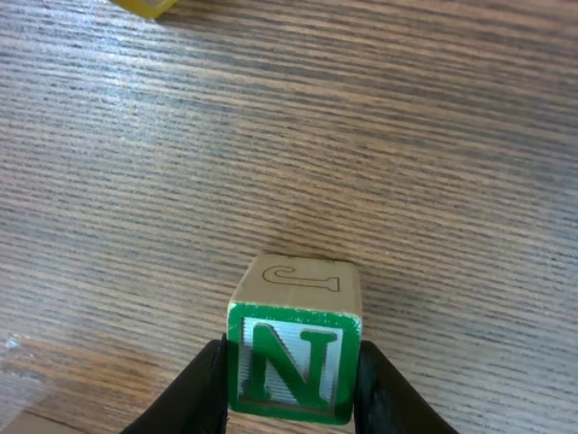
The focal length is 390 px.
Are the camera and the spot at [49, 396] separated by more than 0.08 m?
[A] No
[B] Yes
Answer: [B] Yes
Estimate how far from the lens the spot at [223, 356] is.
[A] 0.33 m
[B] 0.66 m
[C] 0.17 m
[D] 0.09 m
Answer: [D] 0.09 m
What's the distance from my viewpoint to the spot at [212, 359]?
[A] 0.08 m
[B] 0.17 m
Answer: [A] 0.08 m
